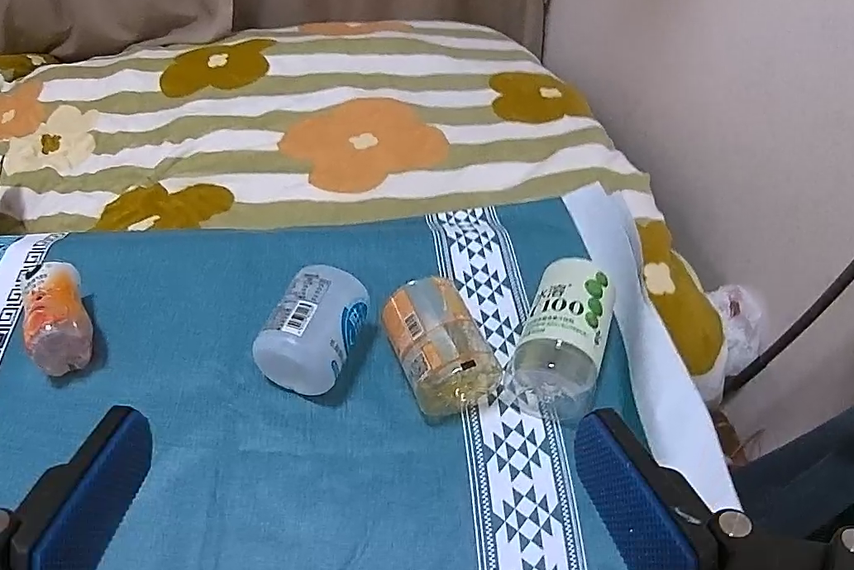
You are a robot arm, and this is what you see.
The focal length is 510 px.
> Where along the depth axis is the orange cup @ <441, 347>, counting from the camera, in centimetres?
31.2 centimetres
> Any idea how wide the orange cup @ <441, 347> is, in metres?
0.056 metres
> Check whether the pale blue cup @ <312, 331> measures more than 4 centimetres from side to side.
Yes
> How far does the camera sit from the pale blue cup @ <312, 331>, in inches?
12.6 inches
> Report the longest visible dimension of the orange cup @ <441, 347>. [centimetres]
9.4 centimetres
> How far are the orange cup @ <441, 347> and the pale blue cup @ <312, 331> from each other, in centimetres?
8.1 centimetres
